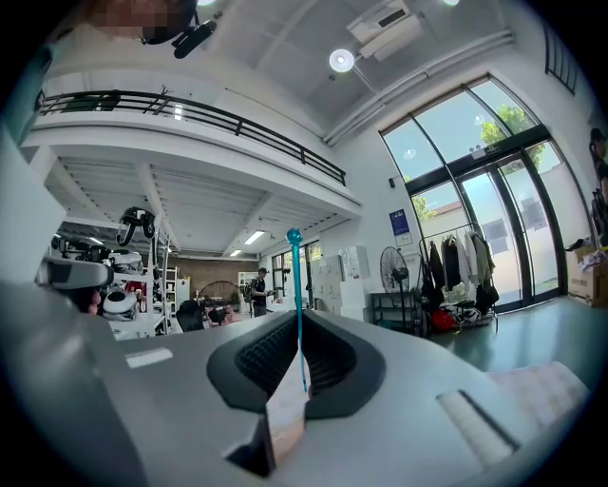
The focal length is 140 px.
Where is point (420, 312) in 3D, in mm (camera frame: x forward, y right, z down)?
(1687, 1770, 1092)

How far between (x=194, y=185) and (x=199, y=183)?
0.13 metres

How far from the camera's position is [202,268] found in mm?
4935

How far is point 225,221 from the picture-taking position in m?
3.24

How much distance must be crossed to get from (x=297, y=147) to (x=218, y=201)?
6.294 feet

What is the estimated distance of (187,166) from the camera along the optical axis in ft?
4.04

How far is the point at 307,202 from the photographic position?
234.5 centimetres

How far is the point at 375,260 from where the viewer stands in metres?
2.73

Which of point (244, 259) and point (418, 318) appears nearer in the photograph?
point (418, 318)

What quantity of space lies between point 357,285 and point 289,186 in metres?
2.05

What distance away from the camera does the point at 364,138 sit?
3.10m

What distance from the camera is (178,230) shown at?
3333 millimetres

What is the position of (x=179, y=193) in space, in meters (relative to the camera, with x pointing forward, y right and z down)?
(1.960, -2.199, -0.832)

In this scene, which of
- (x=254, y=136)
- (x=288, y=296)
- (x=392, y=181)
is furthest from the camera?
(x=288, y=296)

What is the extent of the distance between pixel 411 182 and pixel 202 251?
23.698ft

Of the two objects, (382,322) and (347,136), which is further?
(347,136)

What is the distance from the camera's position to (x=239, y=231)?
11.887 ft
